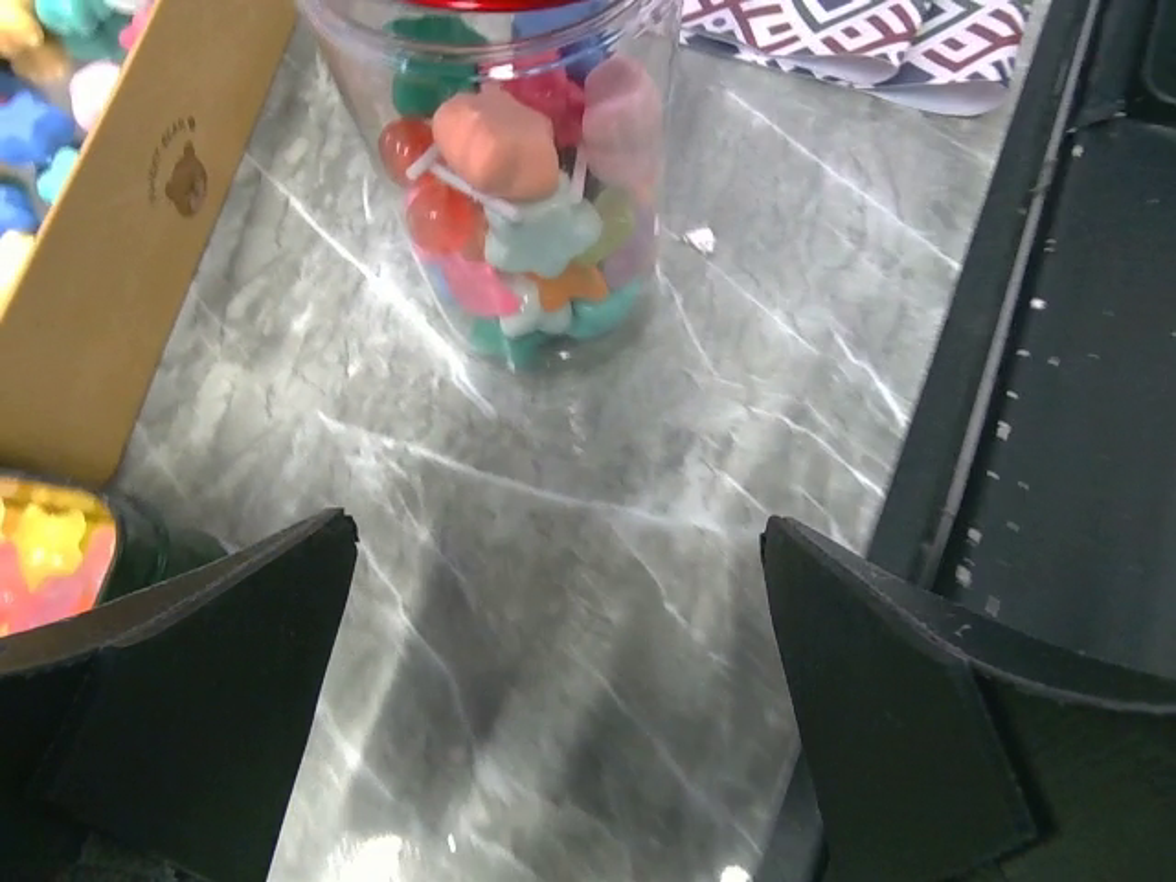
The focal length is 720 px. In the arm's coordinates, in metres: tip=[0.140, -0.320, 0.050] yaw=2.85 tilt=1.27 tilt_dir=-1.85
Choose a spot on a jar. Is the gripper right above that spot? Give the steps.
Jar: at (508, 118)
Spot straight below the gripper: (567, 569)
Gap right in the image ≈ -0.006 m
Gap up in the image ≈ 0.059 m
Image right, in the arm's axes = (cos(yaw), sin(yaw)) = (cos(2.85), sin(2.85)) = (-0.958, 0.287)
Image up, in the arm's axes = (-sin(yaw), cos(yaw)) = (-0.287, -0.958)
Move = gap right × image right + gap up × image up = -0.006 × (-0.958, 0.287) + 0.059 × (-0.287, -0.958) = (-0.011, -0.058) m
Target = tip + move = (0.140, -0.320) + (-0.011, -0.058) = (0.129, -0.378) m
Distance to move = √((-0.011)² + (-0.058)²) = 0.059 m
Lined up (within 0.02 m)? 0.059 ≥ 0.02, so no
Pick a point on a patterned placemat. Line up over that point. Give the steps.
Patterned placemat: at (941, 56)
Spot straight below the gripper: (567, 569)
Gap right in the image ≈ 0.114 m
Gap up in the image ≈ 0.159 m
Image right, in the arm's axes = (cos(yaw), sin(yaw)) = (cos(2.85), sin(2.85)) = (-0.958, 0.287)
Image up, in the arm's axes = (-sin(yaw), cos(yaw)) = (-0.287, -0.958)
Move = gap right × image right + gap up × image up = 0.114 × (-0.958, 0.287) + 0.159 × (-0.287, -0.958) = (-0.155, -0.120) m
Target = tip + move = (0.140, -0.320) + (-0.155, -0.120) = (-0.015, -0.440) m
Distance to move = √((-0.155)² + (-0.120)²) = 0.196 m
Already lined up (within 0.02 m)? 0.196 ≥ 0.02, so no
